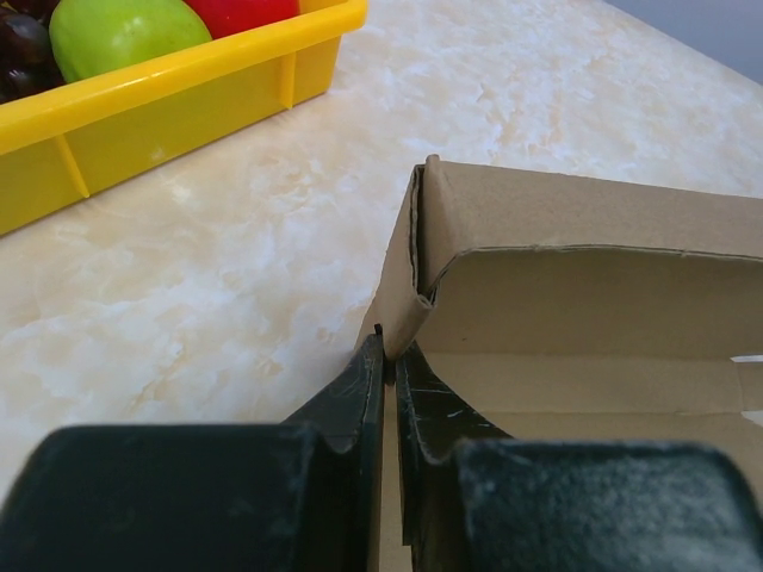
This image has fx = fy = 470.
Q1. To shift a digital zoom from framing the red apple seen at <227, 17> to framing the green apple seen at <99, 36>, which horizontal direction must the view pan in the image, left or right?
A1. left

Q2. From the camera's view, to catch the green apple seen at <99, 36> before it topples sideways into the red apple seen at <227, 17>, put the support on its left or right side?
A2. right

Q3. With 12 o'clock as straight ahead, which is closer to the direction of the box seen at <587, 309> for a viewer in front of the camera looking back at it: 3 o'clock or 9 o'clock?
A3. 9 o'clock

